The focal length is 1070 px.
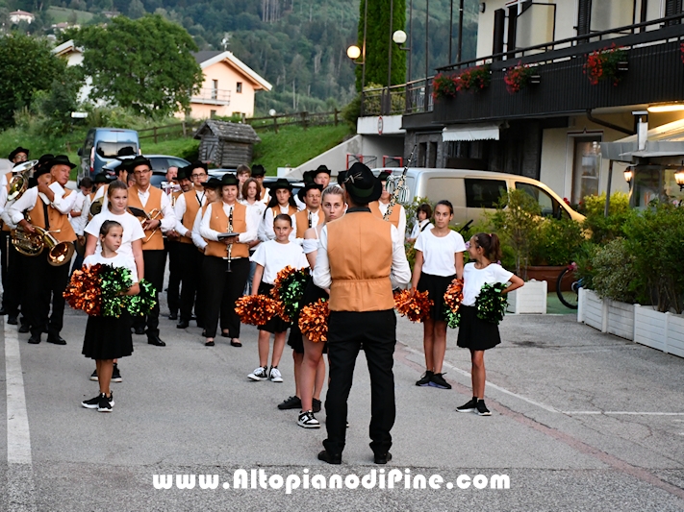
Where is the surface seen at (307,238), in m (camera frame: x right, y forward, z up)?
(-0.29, 8.85, 0.14)

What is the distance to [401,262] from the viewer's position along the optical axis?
24.7 ft

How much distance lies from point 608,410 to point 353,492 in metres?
3.70

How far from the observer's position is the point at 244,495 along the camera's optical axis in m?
6.56

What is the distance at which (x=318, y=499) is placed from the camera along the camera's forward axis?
655cm

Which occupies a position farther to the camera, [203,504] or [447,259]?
[447,259]

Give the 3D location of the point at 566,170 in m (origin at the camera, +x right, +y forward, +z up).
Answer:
(5.66, 26.98, 2.16)

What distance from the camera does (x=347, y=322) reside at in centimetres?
728

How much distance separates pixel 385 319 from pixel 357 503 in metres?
1.39

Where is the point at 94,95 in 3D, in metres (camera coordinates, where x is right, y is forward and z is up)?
(-17.72, 76.20, 11.51)

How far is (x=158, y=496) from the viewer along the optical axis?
648 cm

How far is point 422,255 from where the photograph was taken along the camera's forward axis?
10290 millimetres

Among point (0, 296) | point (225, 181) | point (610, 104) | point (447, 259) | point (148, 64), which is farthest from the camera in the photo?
point (148, 64)

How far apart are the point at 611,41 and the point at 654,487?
16506mm

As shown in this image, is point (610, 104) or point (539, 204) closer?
point (539, 204)

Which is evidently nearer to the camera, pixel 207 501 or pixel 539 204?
pixel 207 501

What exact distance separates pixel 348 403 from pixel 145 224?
3857 millimetres

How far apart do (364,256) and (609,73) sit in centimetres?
1552

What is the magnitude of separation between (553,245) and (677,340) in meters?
5.39

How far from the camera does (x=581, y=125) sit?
26.3 m

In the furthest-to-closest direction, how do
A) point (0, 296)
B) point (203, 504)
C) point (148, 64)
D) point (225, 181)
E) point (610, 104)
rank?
point (148, 64), point (610, 104), point (0, 296), point (225, 181), point (203, 504)

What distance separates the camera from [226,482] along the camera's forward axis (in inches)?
268

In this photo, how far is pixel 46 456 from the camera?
23.7ft
